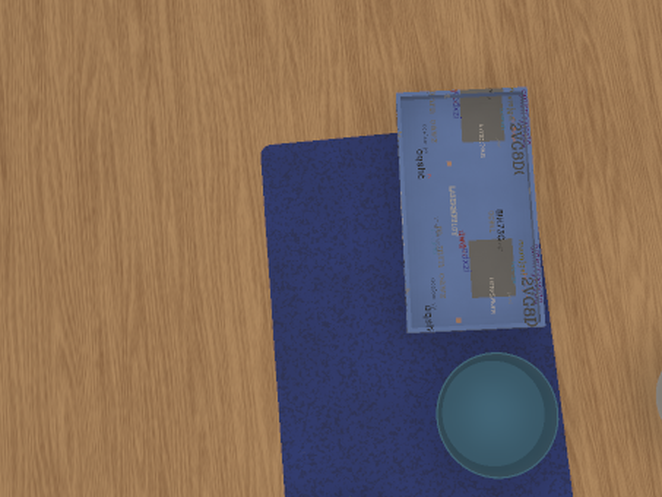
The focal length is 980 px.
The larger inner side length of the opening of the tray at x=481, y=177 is 8in.
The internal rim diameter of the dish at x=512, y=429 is 4in.
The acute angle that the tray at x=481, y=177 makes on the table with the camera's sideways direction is 88°.
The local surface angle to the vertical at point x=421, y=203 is 90°.
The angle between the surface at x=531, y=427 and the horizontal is 0°.
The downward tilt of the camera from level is 82°.
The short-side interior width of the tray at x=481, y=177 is 4in.
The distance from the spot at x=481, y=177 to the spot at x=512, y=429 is 8in.
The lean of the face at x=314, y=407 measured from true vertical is 90°.
